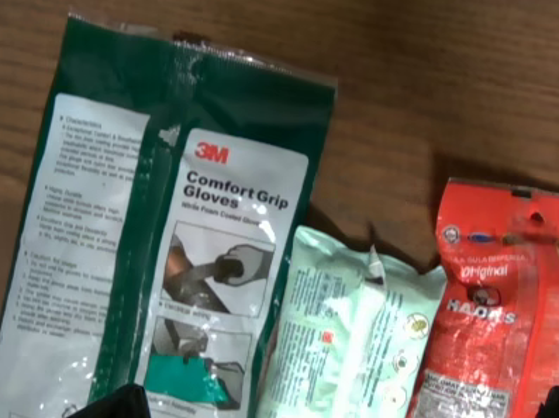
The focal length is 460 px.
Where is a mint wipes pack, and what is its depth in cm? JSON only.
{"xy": [361, 303], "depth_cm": 22.3}
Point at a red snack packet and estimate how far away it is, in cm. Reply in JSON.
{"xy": [532, 244], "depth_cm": 23.3}
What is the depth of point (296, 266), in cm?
22.6
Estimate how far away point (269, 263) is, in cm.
23.2
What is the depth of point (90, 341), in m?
0.223
